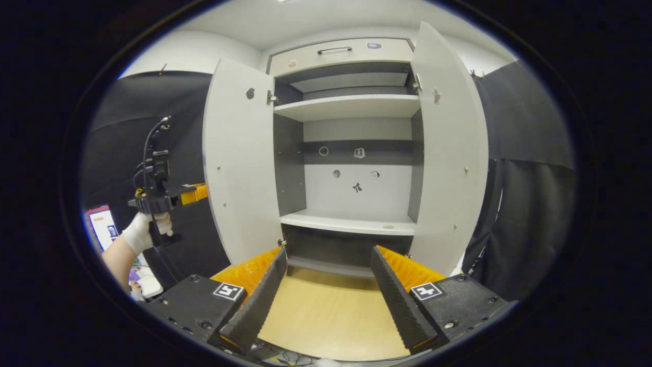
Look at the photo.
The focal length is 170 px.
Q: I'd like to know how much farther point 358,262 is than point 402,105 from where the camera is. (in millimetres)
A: 243 mm.
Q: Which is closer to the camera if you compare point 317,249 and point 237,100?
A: Point 237,100.
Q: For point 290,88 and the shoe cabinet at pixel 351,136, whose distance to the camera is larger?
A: The shoe cabinet at pixel 351,136.
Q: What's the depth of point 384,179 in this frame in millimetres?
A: 715 mm.
